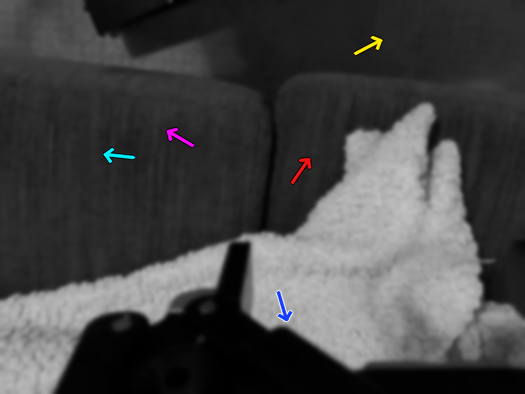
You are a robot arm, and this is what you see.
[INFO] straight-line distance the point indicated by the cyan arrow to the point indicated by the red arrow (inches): 8.1
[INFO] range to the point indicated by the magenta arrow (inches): 19.0
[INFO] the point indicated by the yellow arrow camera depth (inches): 35.9
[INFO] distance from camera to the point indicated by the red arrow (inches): 19.9
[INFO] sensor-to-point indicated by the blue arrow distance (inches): 18.8
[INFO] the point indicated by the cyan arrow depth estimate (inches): 19.1
